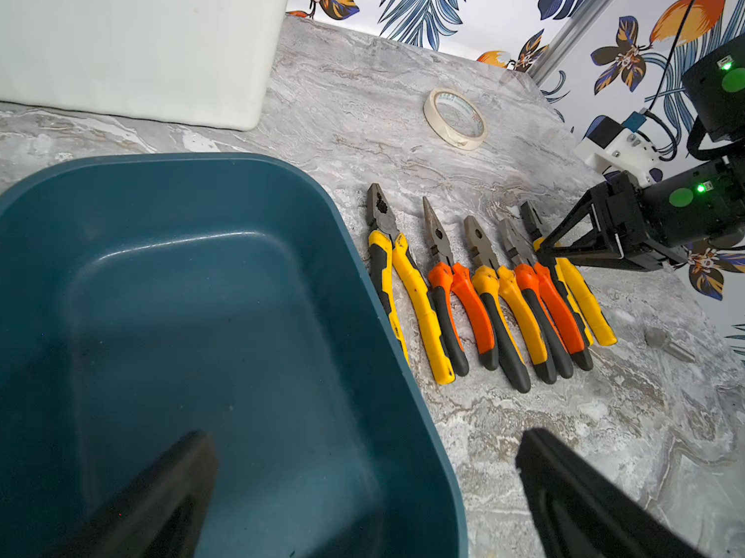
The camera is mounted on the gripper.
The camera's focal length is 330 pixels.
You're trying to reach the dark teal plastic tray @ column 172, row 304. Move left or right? Left.
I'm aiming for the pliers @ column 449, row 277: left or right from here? Right.
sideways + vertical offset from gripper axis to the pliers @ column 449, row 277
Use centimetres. Right 7.1 cm and down 5.3 cm.
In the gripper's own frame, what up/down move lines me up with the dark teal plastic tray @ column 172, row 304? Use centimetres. Down 2.3 cm.
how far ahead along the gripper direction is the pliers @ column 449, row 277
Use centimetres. 19.3 cm.
